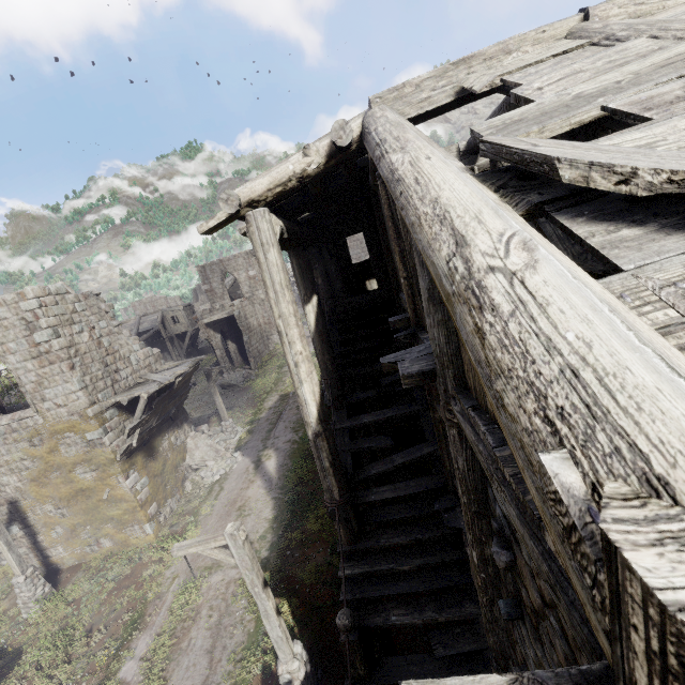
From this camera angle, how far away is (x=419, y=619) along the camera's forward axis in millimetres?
5422

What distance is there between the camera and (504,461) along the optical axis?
173cm

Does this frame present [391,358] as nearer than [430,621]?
Yes

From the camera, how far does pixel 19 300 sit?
12.4 meters

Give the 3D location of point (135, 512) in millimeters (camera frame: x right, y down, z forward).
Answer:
(-8725, 7147, 14430)

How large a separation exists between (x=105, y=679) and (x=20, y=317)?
12.0 meters

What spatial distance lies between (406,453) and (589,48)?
6.64 meters

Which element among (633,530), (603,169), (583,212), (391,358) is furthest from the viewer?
(391,358)

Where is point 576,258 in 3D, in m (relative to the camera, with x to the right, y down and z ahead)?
(2.26, -0.81, 3.31)

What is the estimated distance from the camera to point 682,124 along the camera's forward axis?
1.98 metres

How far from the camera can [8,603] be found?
1449 cm

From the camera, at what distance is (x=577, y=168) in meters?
1.57

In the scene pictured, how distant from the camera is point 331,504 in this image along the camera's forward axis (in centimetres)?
608

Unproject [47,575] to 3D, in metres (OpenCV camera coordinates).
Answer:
(-12.96, 10.23, 15.05)

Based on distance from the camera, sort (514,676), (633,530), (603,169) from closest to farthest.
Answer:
1. (633,530)
2. (514,676)
3. (603,169)

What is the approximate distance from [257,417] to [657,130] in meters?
23.3

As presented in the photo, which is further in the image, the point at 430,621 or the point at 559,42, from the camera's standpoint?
the point at 430,621

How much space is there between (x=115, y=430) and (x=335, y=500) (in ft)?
40.8

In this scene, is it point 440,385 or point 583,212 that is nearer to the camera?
point 583,212

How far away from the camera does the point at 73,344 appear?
1353 centimetres

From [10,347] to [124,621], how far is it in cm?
1061

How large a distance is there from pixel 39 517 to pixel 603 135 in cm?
2151

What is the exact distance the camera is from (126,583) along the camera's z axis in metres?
13.0
